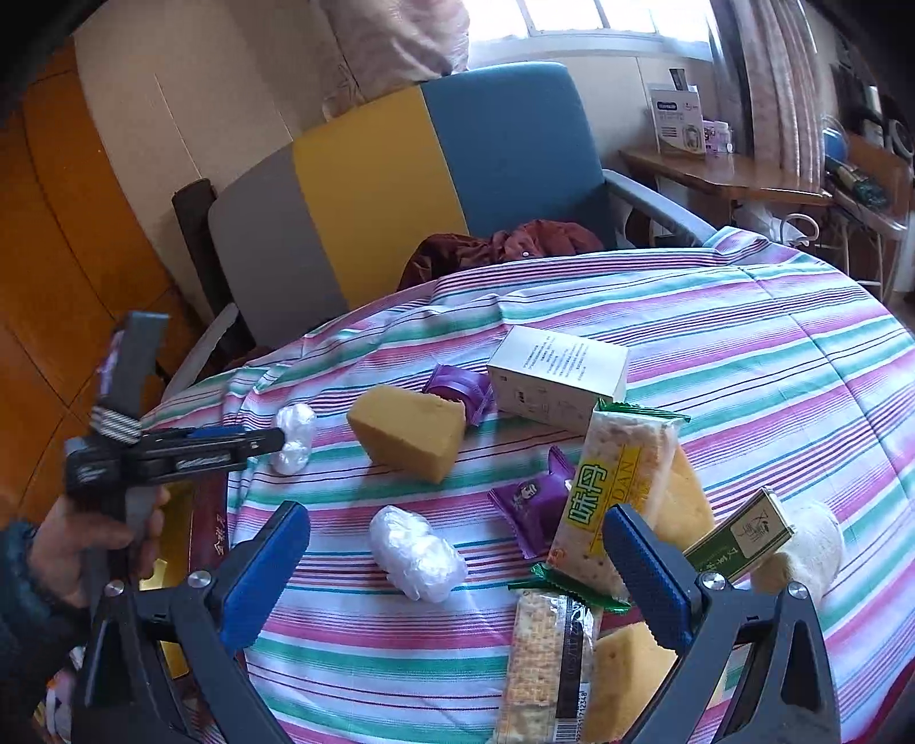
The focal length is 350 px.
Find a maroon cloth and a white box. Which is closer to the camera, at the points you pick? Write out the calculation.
Maroon cloth: at (504, 246), depth ~ 49.8 cm
White box: at (558, 378), depth ~ 22.6 cm
Compare the depths: 22.6 < 49.8
Closer: white box
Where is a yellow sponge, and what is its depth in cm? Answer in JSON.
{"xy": [409, 430], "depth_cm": 24.1}
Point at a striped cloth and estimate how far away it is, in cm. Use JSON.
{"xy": [744, 355], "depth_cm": 24.0}
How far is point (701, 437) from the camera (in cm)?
21.1
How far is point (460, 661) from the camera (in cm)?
16.3
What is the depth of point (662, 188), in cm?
88.6
